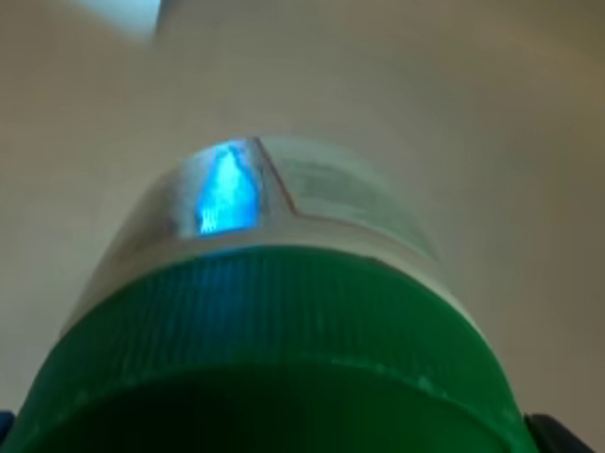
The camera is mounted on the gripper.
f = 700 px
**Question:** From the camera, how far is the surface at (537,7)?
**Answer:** 45.0 centimetres.

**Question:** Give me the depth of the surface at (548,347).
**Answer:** 42.0 centimetres.

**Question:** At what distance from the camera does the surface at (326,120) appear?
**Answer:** 41.6 centimetres.

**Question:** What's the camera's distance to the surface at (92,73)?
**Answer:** 39.8 centimetres.

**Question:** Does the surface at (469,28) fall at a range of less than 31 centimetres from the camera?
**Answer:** No.

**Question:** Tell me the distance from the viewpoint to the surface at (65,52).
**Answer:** 39.7 centimetres.

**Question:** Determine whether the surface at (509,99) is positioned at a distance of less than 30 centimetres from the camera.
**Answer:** No.

